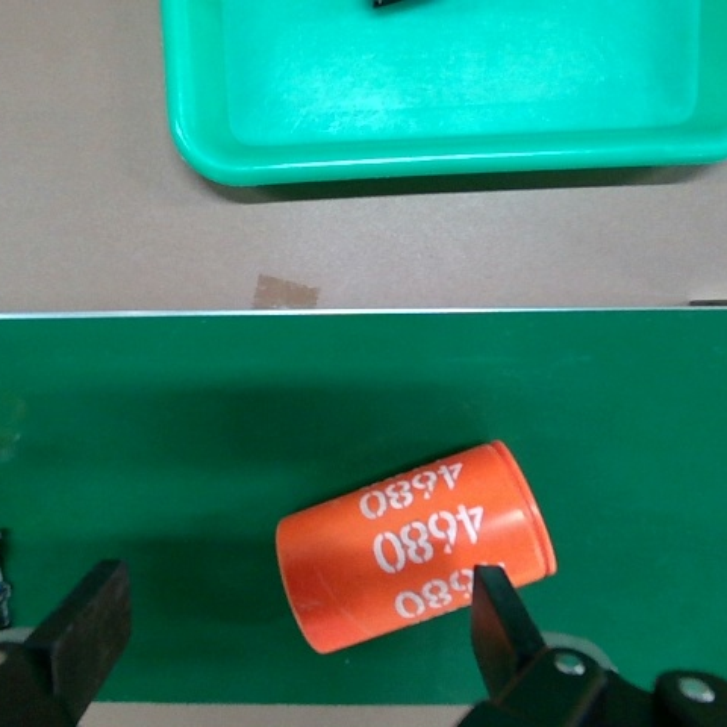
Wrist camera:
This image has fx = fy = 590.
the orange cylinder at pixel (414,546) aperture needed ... 0.04 m.
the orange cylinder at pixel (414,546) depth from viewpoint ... 0.18 m.
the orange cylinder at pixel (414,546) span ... 0.08 m.
